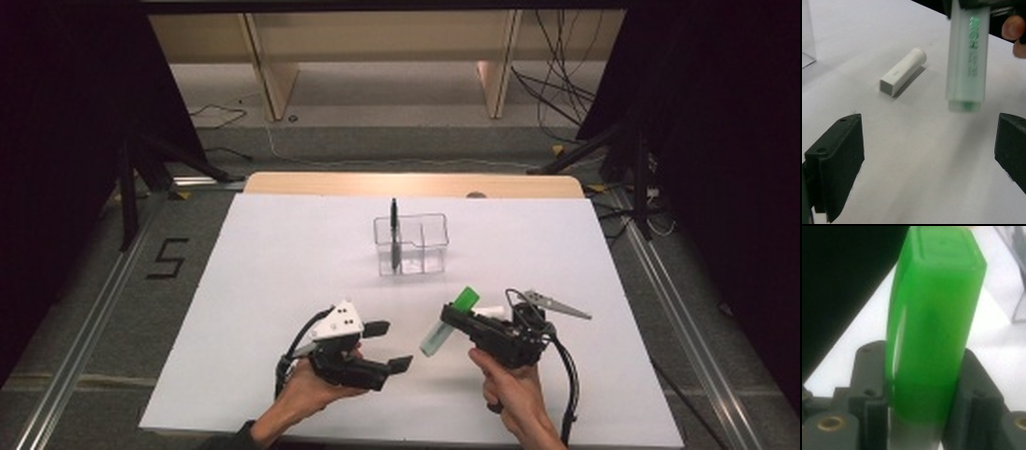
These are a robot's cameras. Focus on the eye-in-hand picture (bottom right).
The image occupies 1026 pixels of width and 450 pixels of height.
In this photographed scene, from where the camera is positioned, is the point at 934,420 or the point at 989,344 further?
the point at 989,344

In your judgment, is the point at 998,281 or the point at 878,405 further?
the point at 998,281

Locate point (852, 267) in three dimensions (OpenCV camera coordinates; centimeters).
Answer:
(-25.8, -29.4, 141.2)

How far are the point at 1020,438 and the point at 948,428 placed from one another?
2.3 centimetres

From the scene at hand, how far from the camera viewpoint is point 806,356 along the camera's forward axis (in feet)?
4.216

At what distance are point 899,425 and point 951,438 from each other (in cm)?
1.4

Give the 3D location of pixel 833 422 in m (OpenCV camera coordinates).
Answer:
(-0.017, 0.018, 0.072)

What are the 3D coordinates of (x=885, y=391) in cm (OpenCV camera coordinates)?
(-0.7, 1.3, 8.4)

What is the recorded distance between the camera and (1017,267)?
0.846 ft

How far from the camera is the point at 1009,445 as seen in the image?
0.221ft

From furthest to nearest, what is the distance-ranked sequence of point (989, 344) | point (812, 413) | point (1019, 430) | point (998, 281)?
point (989, 344) > point (998, 281) > point (812, 413) > point (1019, 430)

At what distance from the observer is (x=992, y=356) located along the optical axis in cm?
29.7

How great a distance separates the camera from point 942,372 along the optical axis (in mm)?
81

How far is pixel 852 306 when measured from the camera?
1.407m

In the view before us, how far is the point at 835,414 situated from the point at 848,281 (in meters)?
1.373

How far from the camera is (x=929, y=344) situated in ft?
0.255

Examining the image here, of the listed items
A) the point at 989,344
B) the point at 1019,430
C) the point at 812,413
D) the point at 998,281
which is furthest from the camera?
the point at 989,344

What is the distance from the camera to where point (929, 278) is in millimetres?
70

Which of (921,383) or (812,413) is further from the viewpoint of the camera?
(812,413)

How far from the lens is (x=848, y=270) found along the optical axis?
139.9 centimetres

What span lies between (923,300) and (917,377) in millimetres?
20

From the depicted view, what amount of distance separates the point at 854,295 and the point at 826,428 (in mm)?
1380
